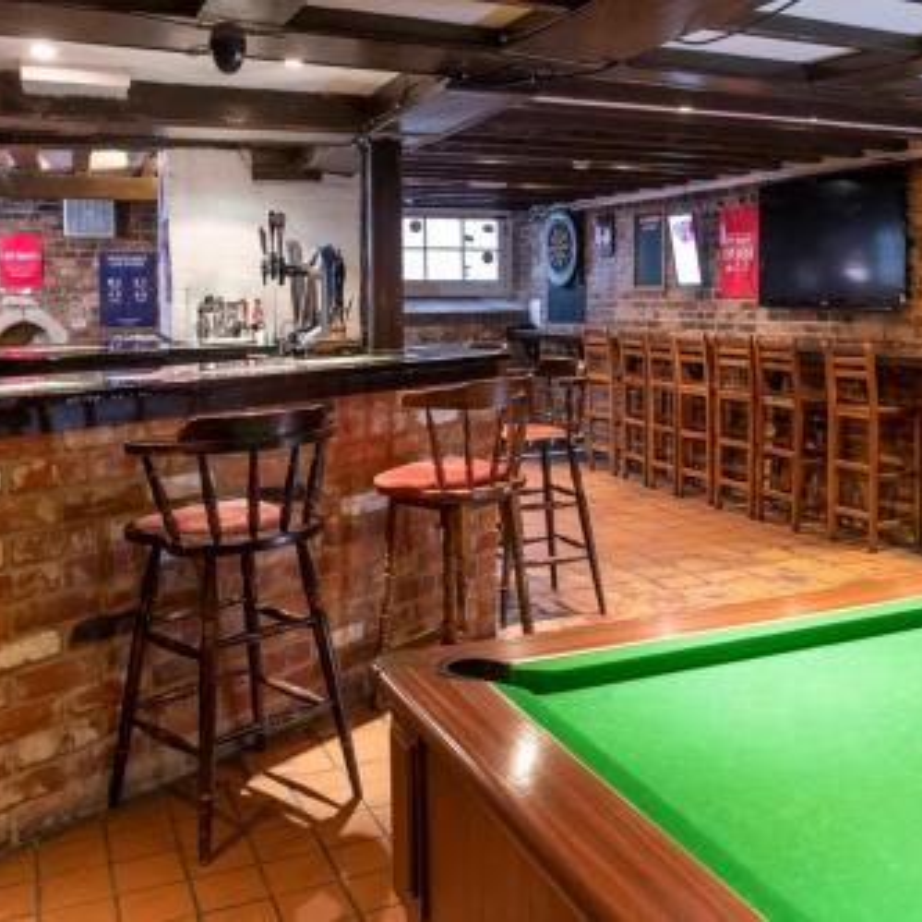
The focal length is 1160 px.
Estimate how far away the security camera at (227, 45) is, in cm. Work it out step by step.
Edges: (227, 22), (227, 75)
Actual span ≈ 15.6 cm
Apparent span = 75 − 22 = 53 px
Distance = focal length × actual span / apparent span = 1160 × 15.6 / 53 = 341.4 cm
